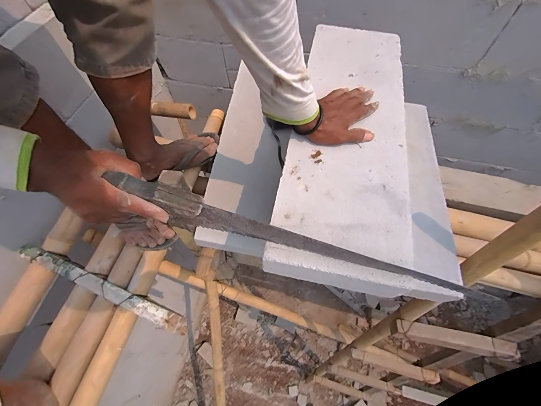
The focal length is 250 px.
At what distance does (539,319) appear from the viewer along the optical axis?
0.657 metres

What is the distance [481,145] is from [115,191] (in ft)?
4.532

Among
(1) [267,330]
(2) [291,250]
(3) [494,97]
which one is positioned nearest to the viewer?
(2) [291,250]

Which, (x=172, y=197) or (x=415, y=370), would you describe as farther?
(x=415, y=370)

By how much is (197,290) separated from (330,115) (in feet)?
8.049

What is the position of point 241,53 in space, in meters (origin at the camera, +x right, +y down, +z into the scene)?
(-0.036, -0.184, 0.306)

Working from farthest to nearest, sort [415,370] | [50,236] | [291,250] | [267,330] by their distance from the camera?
[267,330] > [415,370] > [50,236] > [291,250]

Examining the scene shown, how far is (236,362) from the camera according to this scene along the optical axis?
2.460 meters

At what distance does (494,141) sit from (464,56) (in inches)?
18.57

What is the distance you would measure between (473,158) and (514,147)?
14.4cm

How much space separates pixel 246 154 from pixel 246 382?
252.1 centimetres

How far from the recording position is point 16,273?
0.682 meters

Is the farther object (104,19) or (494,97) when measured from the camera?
(494,97)

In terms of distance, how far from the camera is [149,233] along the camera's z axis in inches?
23.67

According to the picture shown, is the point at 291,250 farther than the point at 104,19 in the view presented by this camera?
No

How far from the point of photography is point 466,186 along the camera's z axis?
30.06 inches

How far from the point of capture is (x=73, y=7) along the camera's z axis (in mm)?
379

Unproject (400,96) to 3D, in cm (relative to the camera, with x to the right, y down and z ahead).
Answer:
(25.8, -21.2, 49.7)

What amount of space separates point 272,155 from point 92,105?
682 mm

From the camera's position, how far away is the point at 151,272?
0.609m

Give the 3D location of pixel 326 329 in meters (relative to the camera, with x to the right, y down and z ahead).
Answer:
(0.367, 0.828, 1.642)

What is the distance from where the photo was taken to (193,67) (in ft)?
3.793

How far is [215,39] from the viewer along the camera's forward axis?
1000mm
